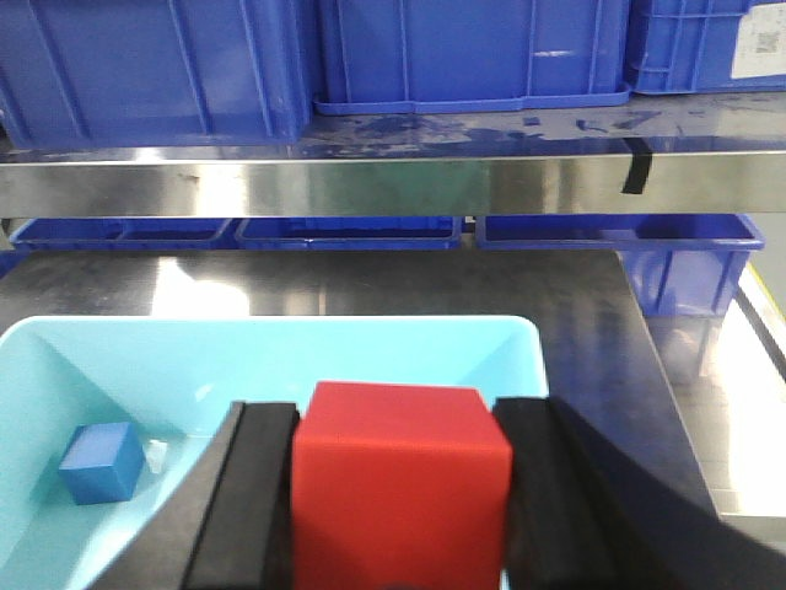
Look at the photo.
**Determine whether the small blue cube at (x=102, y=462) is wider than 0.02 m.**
Yes.

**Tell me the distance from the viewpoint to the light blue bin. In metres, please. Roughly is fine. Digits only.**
0.36

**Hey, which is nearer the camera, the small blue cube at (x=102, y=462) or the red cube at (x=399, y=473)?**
red cube

